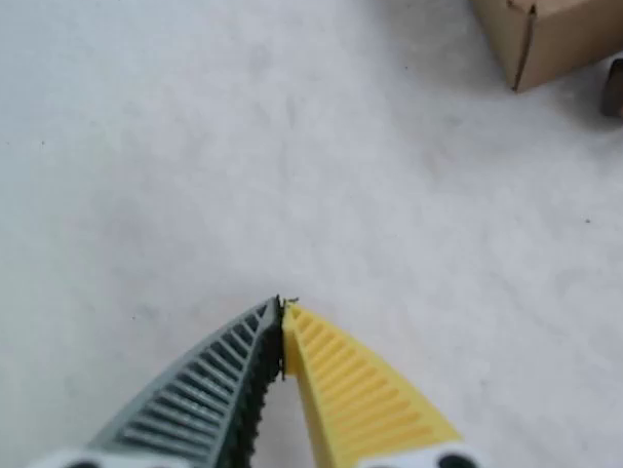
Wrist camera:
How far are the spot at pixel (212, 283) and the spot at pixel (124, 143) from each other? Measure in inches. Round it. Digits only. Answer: 3
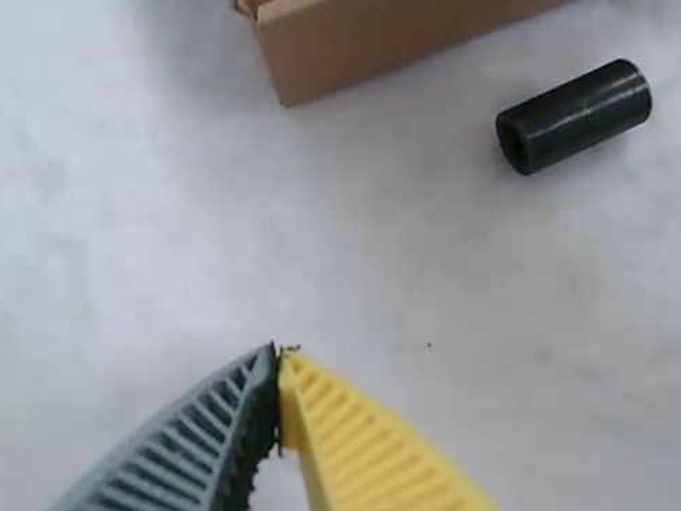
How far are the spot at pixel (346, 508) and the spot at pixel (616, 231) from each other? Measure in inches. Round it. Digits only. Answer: 4
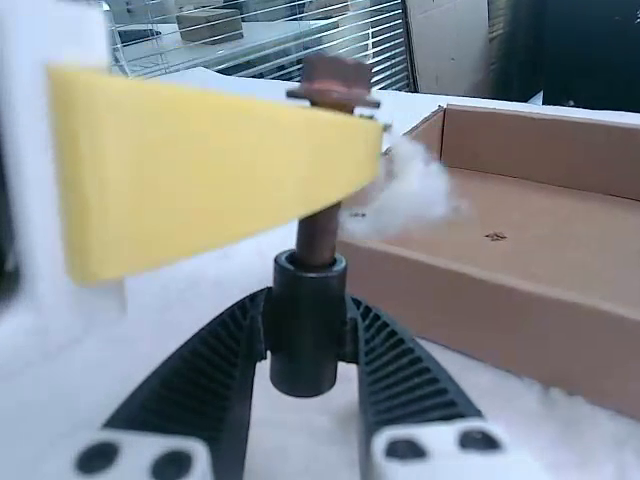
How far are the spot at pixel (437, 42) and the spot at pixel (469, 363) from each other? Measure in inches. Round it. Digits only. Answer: 44
